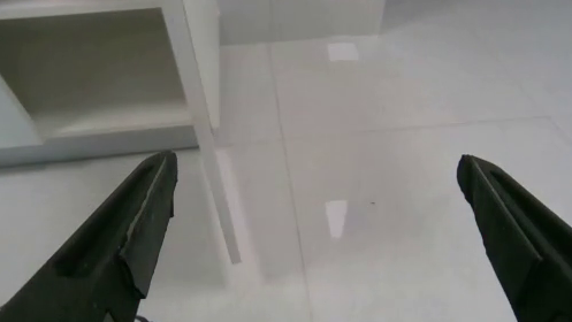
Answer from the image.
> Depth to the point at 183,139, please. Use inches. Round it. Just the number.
38
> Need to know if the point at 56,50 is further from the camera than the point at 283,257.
yes
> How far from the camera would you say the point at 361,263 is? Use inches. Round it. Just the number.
31
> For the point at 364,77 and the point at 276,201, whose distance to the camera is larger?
point at 364,77
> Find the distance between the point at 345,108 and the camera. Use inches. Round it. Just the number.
43
